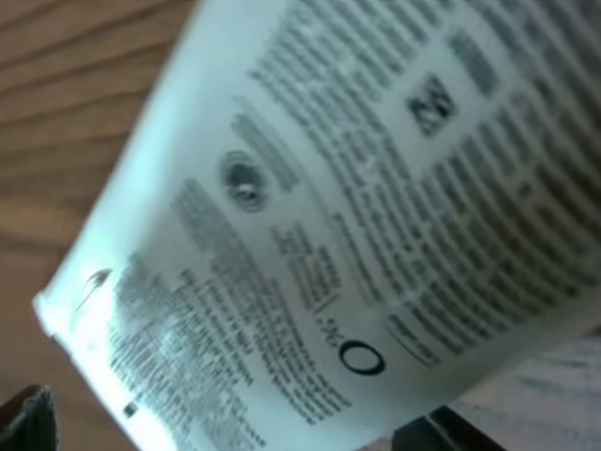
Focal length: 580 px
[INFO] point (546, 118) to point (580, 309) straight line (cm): 3.3
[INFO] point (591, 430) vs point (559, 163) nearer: point (559, 163)
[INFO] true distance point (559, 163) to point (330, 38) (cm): 3.6
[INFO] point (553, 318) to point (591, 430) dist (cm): 2.4
